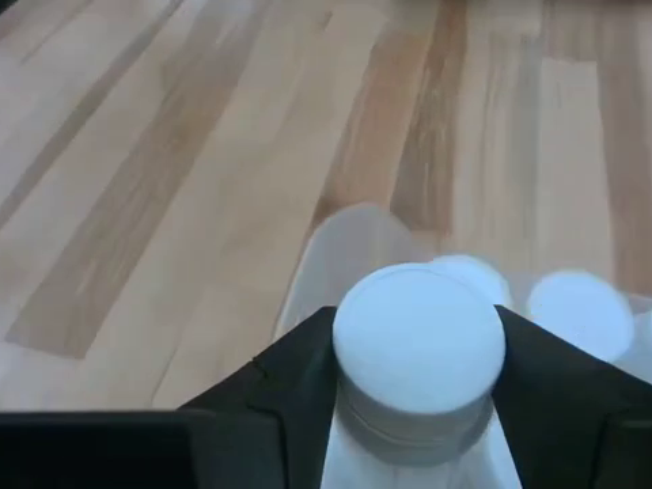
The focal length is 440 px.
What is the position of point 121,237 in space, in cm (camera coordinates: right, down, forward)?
(-11.8, -0.4, 26.9)

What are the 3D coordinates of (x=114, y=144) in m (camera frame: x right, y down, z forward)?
(-0.141, -0.067, 0.311)

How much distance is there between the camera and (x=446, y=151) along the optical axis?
0.288 m

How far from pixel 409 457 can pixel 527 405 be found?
0.094 feet

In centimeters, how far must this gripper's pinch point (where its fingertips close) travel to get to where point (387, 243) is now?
14.8

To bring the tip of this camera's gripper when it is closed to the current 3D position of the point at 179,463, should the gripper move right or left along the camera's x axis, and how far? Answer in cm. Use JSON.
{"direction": "left", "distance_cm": 3.3}

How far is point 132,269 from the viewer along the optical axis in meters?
0.257

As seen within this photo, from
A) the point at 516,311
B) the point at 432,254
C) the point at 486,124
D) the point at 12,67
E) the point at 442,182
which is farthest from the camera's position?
the point at 12,67

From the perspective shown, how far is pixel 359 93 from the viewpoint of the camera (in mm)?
325

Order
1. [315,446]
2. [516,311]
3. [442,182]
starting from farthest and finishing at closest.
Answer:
[442,182]
[516,311]
[315,446]

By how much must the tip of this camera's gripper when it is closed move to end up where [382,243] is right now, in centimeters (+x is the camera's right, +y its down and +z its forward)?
(1.2, -2.0, 14.6)

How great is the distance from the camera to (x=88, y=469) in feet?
0.125

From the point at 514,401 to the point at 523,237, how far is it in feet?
0.611

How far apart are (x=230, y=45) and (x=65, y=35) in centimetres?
13.9

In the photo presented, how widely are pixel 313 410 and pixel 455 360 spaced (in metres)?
0.030

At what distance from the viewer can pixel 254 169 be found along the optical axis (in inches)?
11.45

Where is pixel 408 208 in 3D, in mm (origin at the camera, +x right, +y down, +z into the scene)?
(50, -22, 265)

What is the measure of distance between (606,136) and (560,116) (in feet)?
0.112

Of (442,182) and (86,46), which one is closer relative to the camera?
(442,182)

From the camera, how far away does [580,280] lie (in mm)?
152

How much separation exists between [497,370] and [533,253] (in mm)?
180

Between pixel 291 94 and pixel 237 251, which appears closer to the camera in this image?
pixel 237 251

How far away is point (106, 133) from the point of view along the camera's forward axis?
1.043 ft

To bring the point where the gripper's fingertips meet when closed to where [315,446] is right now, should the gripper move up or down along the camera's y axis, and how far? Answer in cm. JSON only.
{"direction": "down", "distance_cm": 1.7}

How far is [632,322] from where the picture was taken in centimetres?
14.2

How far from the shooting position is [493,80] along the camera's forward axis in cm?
32.3
